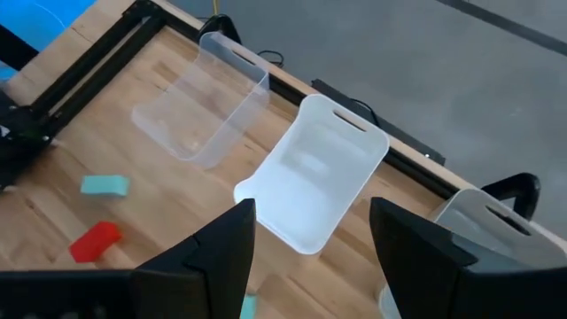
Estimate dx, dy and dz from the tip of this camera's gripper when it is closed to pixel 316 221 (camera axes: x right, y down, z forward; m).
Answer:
(0.031, 0.075, 0.328)

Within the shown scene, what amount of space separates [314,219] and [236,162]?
0.521ft

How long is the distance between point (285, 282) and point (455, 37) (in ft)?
5.353

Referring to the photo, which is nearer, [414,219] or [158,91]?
[414,219]

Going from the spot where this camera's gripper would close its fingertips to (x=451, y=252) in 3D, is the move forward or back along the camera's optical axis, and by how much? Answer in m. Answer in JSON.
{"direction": "back", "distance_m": 0.045}

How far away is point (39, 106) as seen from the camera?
0.527m

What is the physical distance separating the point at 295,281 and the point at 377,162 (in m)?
0.207

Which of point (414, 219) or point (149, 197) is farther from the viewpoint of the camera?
point (149, 197)

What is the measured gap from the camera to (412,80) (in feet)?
4.774

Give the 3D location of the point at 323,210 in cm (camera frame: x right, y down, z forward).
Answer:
(5.3, 7.6, 44.1)

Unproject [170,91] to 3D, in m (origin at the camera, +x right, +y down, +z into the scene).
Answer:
(-0.223, -0.130, 0.537)

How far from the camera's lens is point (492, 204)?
35.7 cm

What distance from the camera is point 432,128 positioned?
136.9 cm

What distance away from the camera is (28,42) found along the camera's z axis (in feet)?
2.369

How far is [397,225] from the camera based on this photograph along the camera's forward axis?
0.275ft

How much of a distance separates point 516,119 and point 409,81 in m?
0.518

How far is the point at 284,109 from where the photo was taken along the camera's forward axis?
0.504 metres

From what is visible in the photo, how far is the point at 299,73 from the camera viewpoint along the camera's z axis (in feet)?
5.030

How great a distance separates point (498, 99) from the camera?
4.525 feet

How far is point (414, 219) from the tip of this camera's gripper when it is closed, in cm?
3.6

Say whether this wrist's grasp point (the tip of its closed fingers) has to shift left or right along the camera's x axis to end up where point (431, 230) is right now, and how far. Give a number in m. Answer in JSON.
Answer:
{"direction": "right", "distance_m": 0.027}

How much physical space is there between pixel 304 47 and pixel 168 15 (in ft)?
3.643

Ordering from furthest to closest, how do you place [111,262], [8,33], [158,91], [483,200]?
[8,33] > [158,91] > [111,262] > [483,200]

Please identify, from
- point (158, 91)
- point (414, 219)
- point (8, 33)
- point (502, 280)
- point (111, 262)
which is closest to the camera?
point (502, 280)

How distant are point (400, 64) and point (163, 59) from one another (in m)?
1.278

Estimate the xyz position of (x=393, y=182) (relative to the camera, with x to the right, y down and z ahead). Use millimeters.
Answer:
(162, 33, 446)

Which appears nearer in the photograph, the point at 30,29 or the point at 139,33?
the point at 139,33
